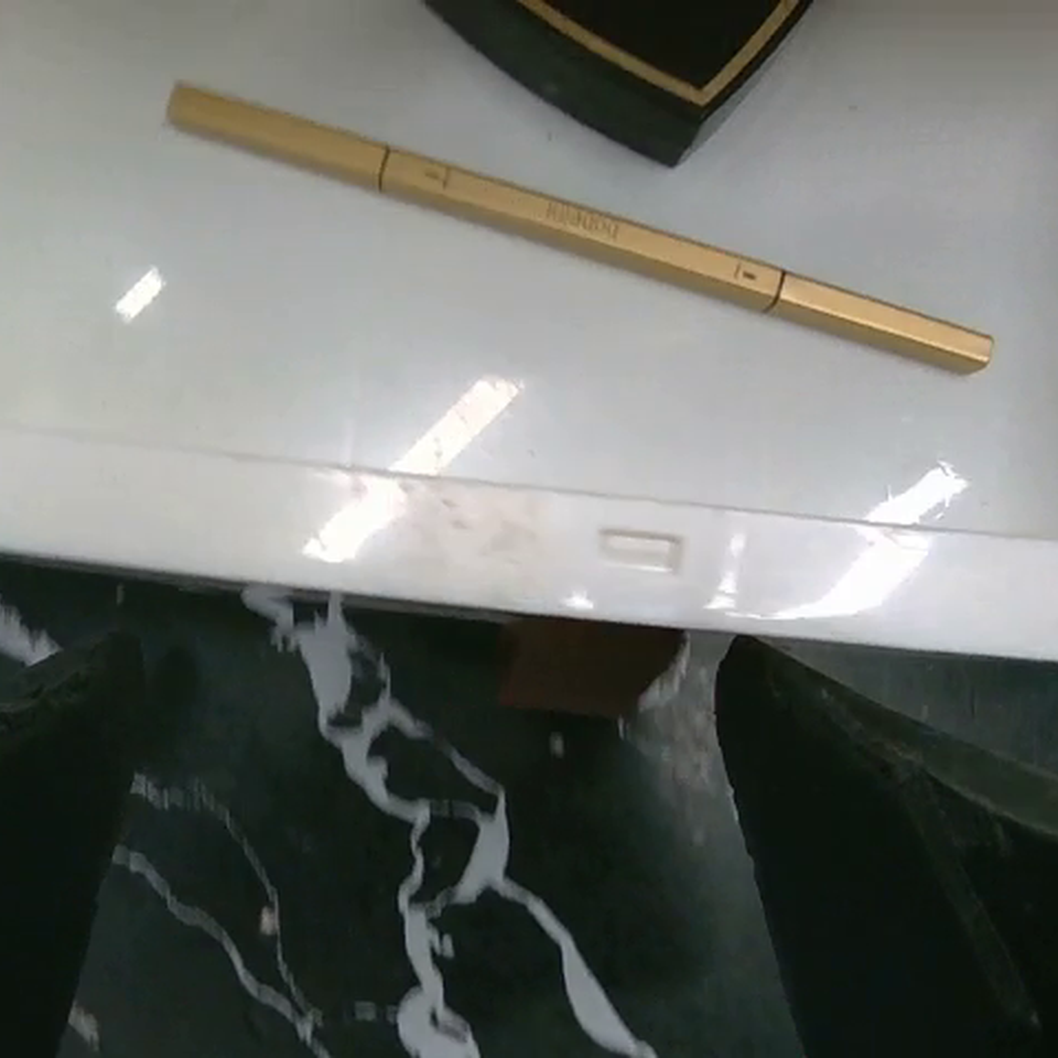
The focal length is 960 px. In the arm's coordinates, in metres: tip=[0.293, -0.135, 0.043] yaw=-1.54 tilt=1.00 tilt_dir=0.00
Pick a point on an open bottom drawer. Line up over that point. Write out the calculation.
Open bottom drawer: at (455, 538)
Spot straight below the gripper: (423, 651)
Error right in the picture ≈ 0.001 m
Error up in the picture ≈ 0.011 m
Picture right, in the arm's axes = (cos(yaw), sin(yaw)) = (cos(-1.54), sin(-1.54)) = (0.031, -1.000)
Picture up, in the arm's axes = (-sin(yaw), cos(yaw)) = (1.000, 0.031)
Move = error right × picture right + error up × picture up = 0.001 × (0.031, -1.000) + 0.011 × (1.000, 0.031) = (0.011, -0.001) m
Goal = tip + move = (0.293, -0.135) + (0.011, -0.001) = (0.304, -0.136) m
Length of the move = √(0.011² + (-0.001)²) = 0.011 m
Lined up before moving (within 0.02 m)? 0.011 < 0.02, so yes
